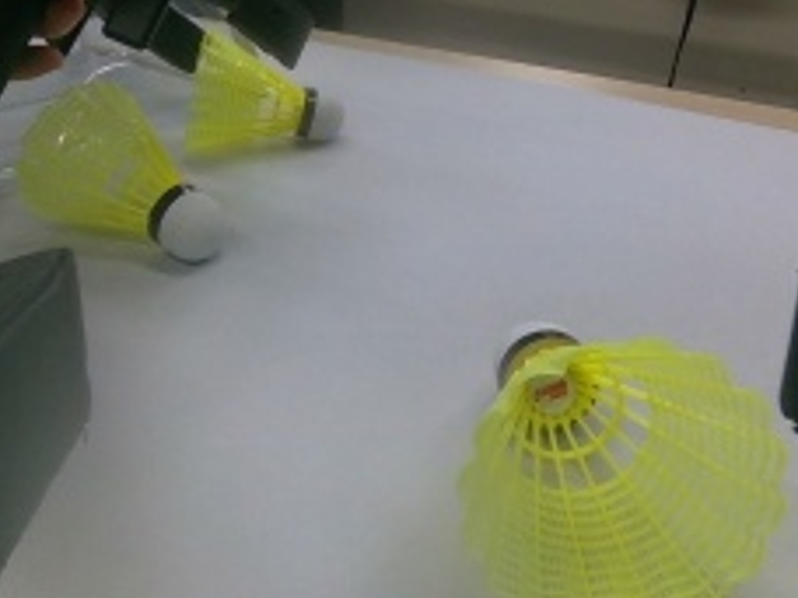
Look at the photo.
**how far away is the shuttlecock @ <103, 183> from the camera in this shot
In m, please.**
0.292

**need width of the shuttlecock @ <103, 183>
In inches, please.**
2.6

